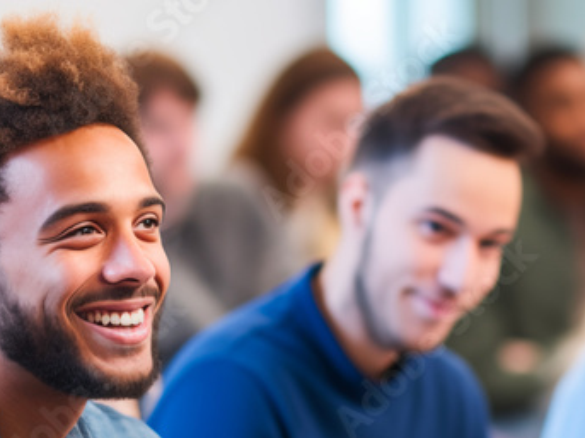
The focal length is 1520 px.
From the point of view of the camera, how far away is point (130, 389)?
5.35ft

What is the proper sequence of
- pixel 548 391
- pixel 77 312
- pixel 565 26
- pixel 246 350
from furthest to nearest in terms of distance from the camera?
pixel 565 26, pixel 548 391, pixel 246 350, pixel 77 312

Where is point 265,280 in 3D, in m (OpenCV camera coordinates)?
(-0.09, 0.19, 4.80)

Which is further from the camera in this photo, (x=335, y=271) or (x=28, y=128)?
(x=335, y=271)

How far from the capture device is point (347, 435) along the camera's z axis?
7.63ft

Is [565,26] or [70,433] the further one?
[565,26]

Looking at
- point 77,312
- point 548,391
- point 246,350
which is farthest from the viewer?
point 548,391

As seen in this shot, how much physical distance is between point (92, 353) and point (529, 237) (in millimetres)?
3805

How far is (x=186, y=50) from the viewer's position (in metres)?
5.68

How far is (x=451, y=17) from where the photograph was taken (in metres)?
7.82

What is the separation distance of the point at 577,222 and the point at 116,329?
155 inches

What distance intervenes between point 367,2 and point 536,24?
1044 millimetres

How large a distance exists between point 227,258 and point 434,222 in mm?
2387

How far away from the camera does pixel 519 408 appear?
16.5ft

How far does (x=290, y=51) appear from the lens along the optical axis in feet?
19.7

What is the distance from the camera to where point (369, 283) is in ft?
7.78

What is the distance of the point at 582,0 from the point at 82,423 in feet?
21.8

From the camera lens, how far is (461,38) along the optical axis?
7.77 meters

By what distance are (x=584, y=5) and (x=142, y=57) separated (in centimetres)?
390

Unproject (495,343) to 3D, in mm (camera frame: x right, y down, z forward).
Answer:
(680, 418, 5109)

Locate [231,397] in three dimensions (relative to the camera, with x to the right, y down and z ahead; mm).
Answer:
(-90, 263, 2226)

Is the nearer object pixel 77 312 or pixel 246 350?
pixel 77 312

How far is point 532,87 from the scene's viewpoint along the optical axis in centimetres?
558
